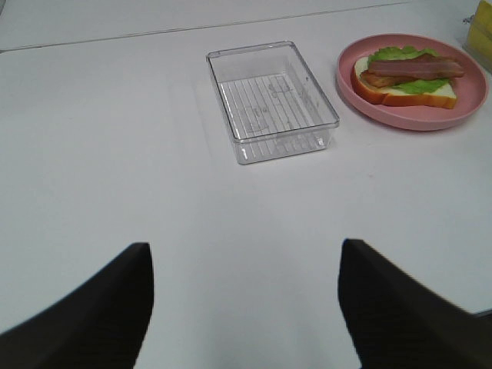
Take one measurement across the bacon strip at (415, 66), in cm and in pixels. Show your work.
True size ≈ 13.4 cm
Edges: (368, 66), (461, 66)
Size in the image = 461 - 368 = 93 px
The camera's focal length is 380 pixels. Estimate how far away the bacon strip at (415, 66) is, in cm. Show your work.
Depth = focal length · true size / size in the image = 380 · 13.4 / 93 = 54.8 cm
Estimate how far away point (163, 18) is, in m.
0.715
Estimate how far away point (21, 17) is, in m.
0.718
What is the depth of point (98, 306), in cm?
8.1
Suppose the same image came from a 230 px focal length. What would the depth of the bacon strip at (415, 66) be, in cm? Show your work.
Depth = focal length · true size / size in the image = 230 · 13.4 / 93 = 33.1 cm
